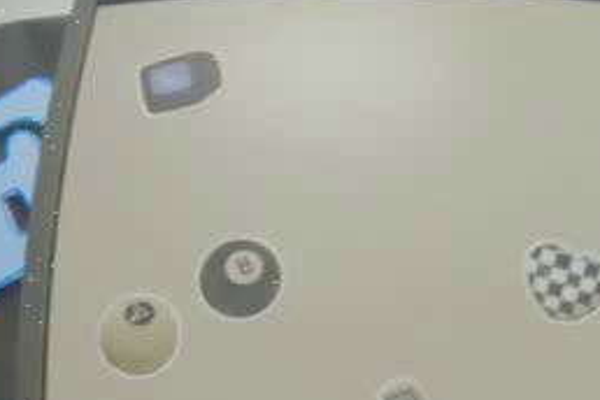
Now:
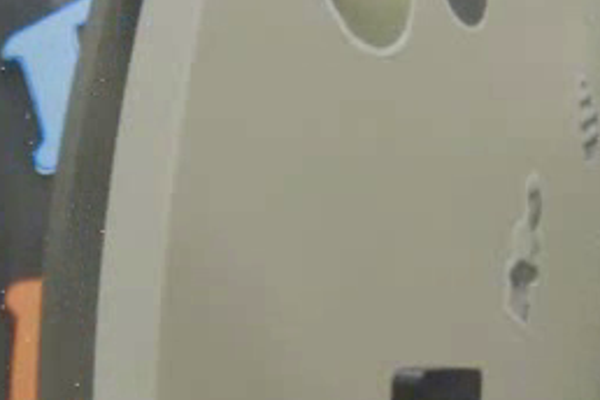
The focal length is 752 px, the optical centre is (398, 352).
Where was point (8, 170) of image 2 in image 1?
out of view
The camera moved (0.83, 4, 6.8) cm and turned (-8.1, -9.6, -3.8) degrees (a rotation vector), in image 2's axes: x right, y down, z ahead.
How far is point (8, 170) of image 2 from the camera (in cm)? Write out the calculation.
Match in image 1: out of view, so can't triangulate
Depth ≈ 100.3 cm
